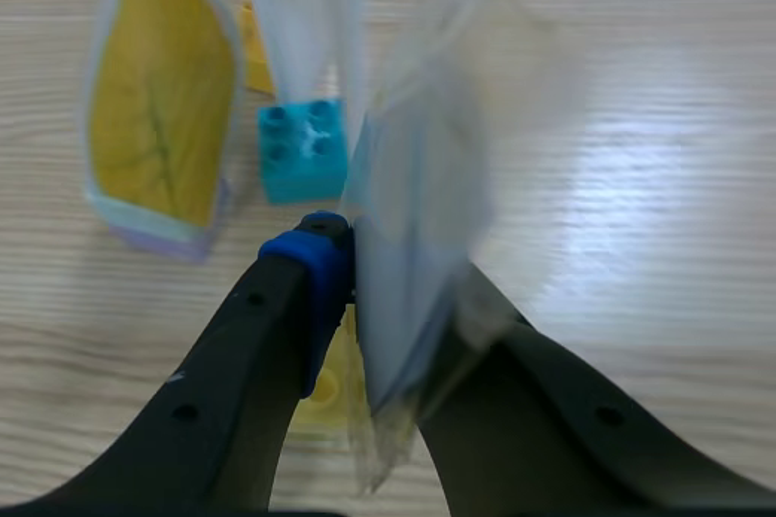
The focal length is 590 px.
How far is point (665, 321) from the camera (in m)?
0.191
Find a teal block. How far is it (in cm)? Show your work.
Pixel: (303, 148)
Edges: (297, 103), (306, 201)
Size in the image = sqrt((306 - 297)**2 + (201 - 103)**2) = 98 px
Actual size ~ 3.6 cm
Depth = focal length * actual size / size in the image = 590 * 3.6 / 98 = 21.7 cm
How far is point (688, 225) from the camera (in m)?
0.204
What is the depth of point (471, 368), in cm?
9.5
